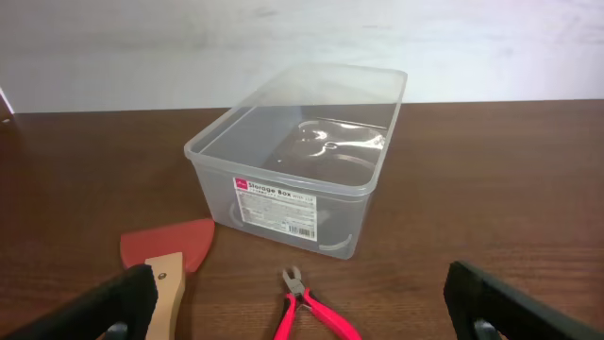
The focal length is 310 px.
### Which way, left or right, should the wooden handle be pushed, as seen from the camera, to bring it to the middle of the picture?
right

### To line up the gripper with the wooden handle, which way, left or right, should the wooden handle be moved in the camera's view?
right

